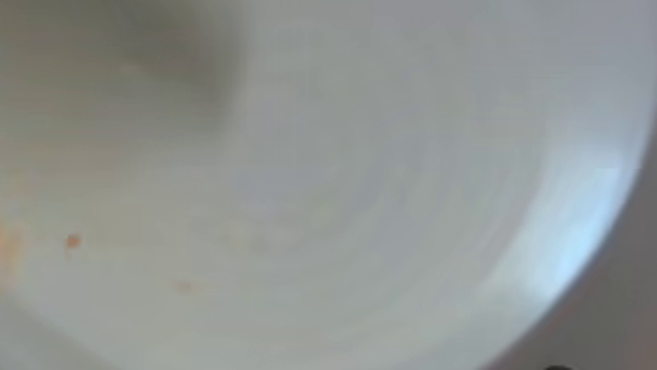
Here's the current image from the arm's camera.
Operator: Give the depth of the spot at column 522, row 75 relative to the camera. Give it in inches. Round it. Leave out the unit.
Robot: 6
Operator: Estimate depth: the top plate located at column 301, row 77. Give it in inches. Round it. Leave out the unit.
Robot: 6
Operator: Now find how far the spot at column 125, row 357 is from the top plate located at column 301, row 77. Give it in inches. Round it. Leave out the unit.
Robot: 3
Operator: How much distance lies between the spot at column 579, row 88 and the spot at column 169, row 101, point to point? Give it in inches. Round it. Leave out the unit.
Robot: 3
